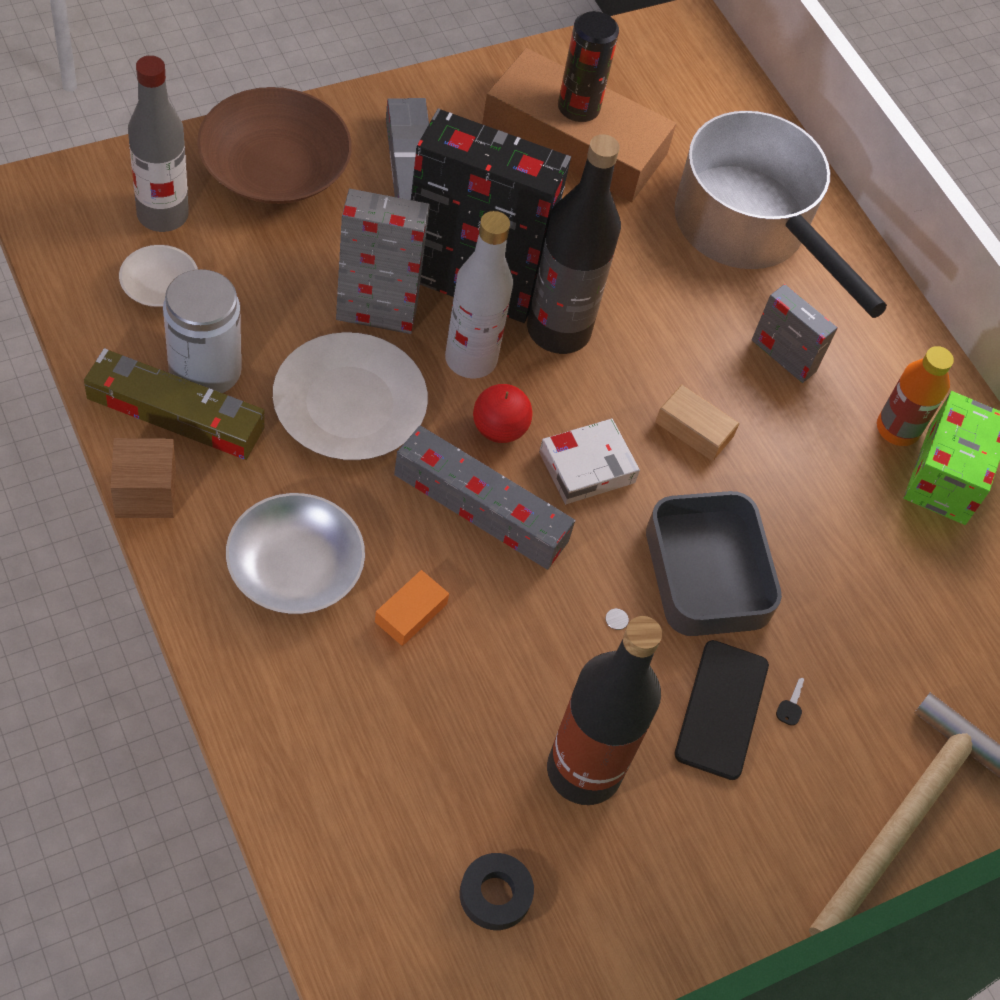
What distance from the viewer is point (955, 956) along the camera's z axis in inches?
68.59

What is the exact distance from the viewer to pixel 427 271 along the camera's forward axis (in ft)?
6.14

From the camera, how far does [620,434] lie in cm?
178.8

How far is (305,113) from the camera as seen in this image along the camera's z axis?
1.98 m

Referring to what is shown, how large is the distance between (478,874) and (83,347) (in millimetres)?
732

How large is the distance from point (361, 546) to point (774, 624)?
442 mm

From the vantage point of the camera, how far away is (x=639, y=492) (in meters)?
1.78

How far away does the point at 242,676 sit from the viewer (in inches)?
63.62

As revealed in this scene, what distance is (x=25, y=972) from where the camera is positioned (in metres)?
2.34

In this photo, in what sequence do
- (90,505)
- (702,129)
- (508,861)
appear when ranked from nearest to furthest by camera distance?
(508,861), (702,129), (90,505)

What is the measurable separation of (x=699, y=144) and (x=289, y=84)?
153.5 cm

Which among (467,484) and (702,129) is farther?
(702,129)

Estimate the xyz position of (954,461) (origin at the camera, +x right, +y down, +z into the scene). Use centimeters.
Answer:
(49.2, -4.2, 176.7)

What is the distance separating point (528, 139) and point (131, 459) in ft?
2.22

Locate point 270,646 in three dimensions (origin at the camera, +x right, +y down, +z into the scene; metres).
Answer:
(-0.230, 0.147, 1.637)

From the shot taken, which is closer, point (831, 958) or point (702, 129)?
point (831, 958)

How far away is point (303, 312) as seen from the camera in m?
1.86

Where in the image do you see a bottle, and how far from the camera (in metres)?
[577, 256], 1.724 metres

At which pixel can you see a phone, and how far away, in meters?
(722, 710), 1.651 meters
